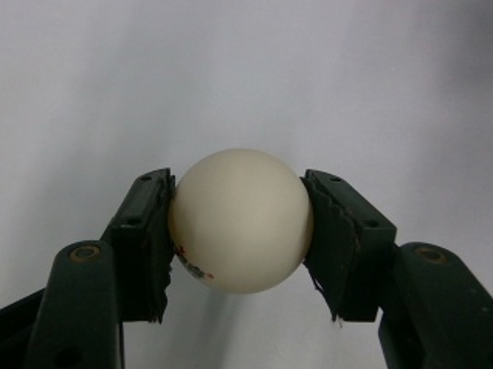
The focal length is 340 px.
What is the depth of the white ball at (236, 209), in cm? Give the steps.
True size: about 3.2 cm
Edges: (218, 152), (263, 289)
Apparent size = sqrt((263 - 218)^2 + (289 - 152)^2) = 144 px
Distance = focal length * true size / apparent size = 340 * 3.2 / 144 = 7.6 cm
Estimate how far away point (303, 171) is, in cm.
15.9
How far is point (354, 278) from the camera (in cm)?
6.5
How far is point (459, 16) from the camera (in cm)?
16.6
